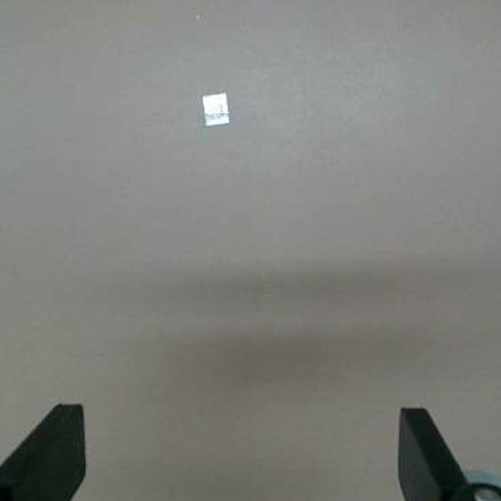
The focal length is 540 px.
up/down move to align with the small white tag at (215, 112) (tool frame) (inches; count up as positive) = 5.2
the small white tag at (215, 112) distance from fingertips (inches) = 16.1
